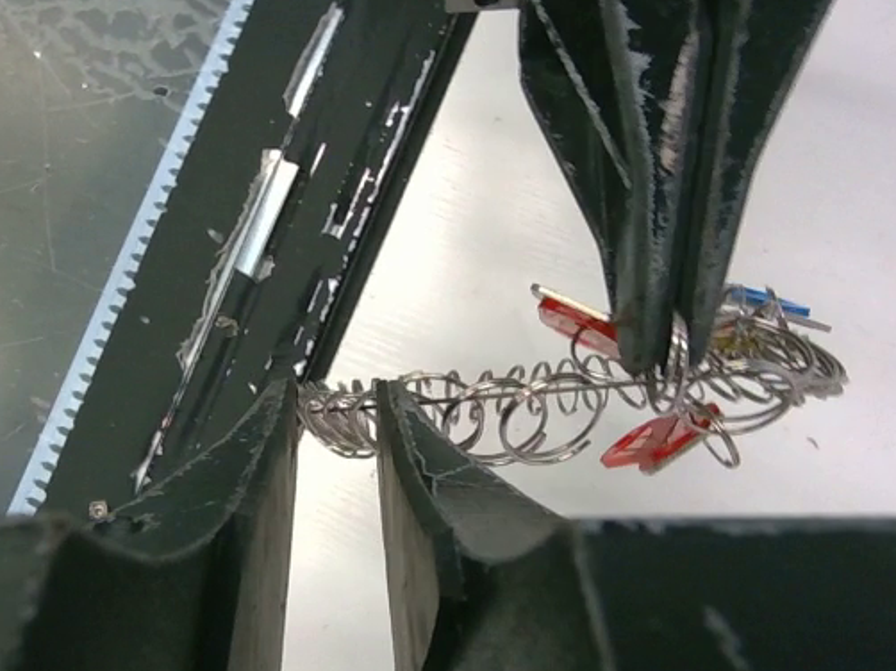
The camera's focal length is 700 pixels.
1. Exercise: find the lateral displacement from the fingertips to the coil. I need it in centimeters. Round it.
right by 9
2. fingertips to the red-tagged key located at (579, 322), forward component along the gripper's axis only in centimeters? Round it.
2
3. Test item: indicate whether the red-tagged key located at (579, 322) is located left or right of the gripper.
right
